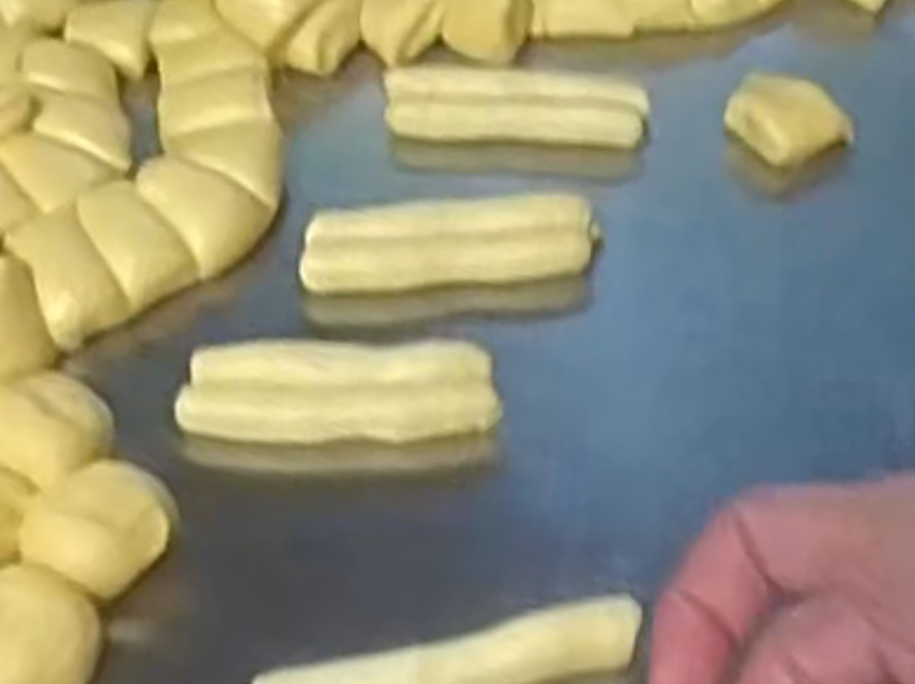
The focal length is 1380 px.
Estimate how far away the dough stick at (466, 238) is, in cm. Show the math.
Endpoints: (300, 255), (599, 232)
Real size: about 11.1 cm
Size in pixels = sqrt((599 - 300)^2 + (255 - 232)^2) = 300 px
Distance from the camera = focal length * real size / size in pixels = 1380 * 11.1 / 300 = 51.1 cm
